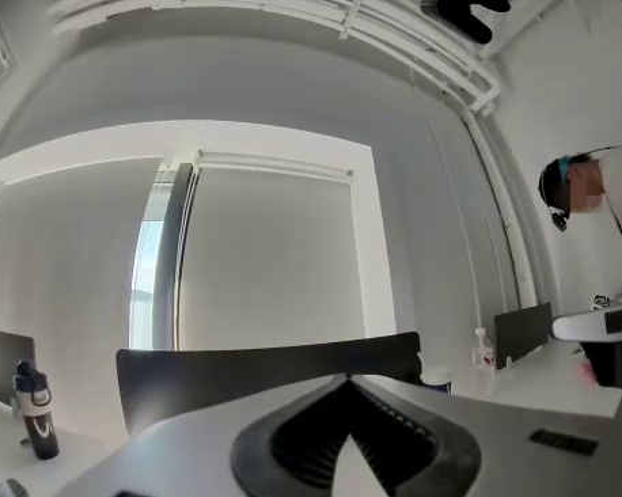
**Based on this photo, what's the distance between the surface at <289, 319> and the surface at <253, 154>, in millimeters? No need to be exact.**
Around 714 millimetres.

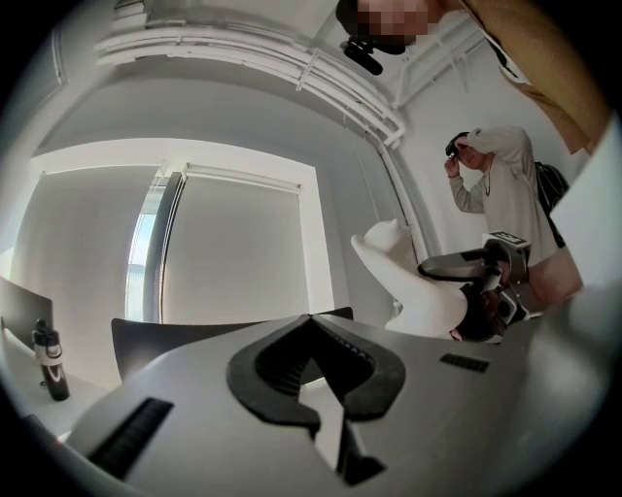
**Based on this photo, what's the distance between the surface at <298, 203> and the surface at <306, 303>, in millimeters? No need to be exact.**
Around 609 millimetres.

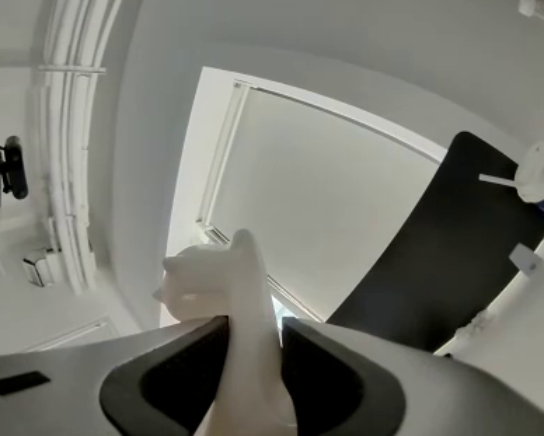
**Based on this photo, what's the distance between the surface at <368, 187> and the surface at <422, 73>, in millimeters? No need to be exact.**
Around 347 millimetres.

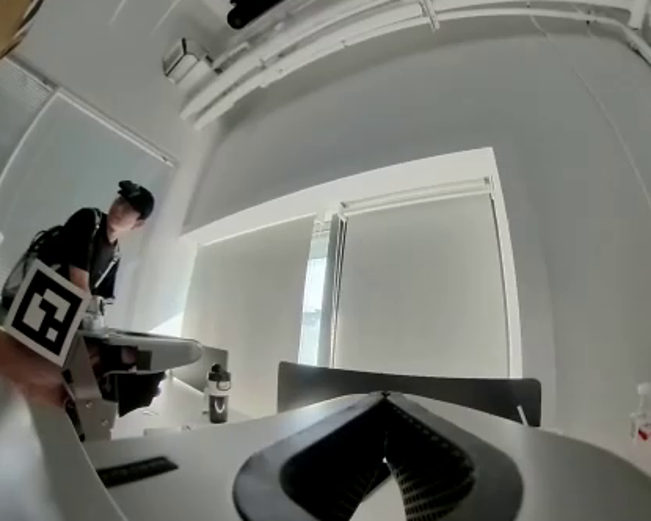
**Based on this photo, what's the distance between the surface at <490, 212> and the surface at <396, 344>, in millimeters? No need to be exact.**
Around 650 millimetres.

